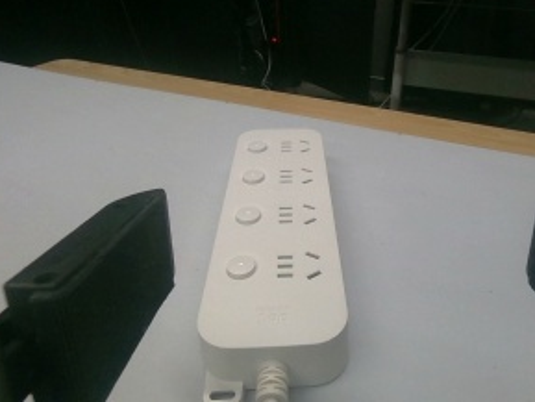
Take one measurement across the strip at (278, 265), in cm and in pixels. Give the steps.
Physical size ≈ 6.7 cm
Edges: (210, 265), (341, 265)
Size in pixels = 341 - 210 = 131 px
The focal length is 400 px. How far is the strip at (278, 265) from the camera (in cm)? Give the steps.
Depth = focal length × physical size / size in pixels = 400 × 6.7 / 131 = 20.5 cm
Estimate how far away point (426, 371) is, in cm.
19.0
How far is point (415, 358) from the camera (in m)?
0.20
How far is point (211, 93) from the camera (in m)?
0.54
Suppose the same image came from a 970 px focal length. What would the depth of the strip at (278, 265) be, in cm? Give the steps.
Depth = focal length × physical size / size in pixels = 970 × 6.7 / 131 = 49.6 cm
